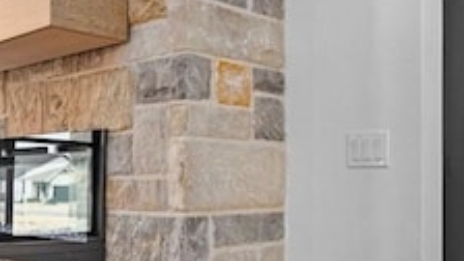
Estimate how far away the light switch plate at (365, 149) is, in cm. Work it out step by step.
Opposite edges: (346, 149), (389, 149)
True span ≈ 13.0 cm
Span in the image = 389 − 346 = 43 px
Focal length ≈ 670 px
Distance from the camera = focal length × true span ÷ span in the image = 670 × 13.0 ÷ 43 = 202.6 cm
